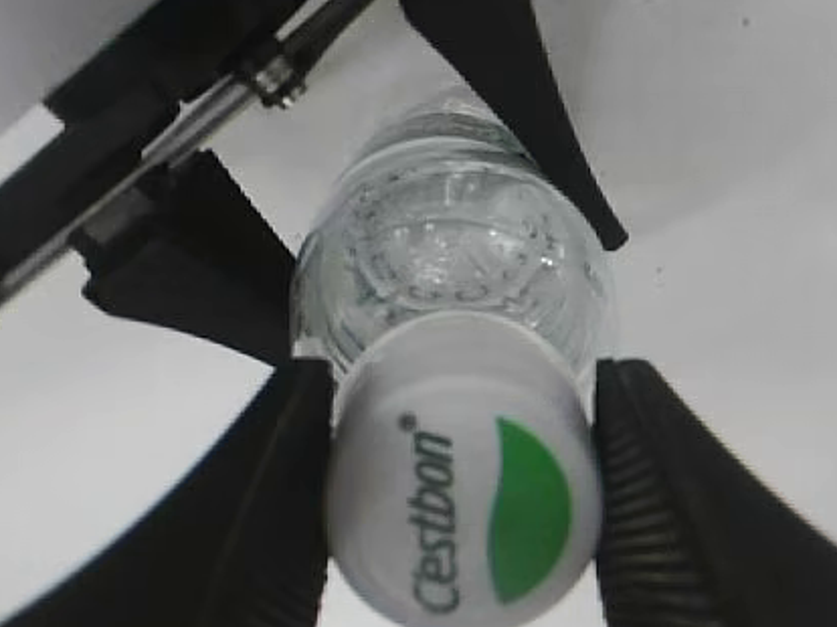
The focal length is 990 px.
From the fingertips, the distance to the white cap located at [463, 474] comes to 0.019 m.
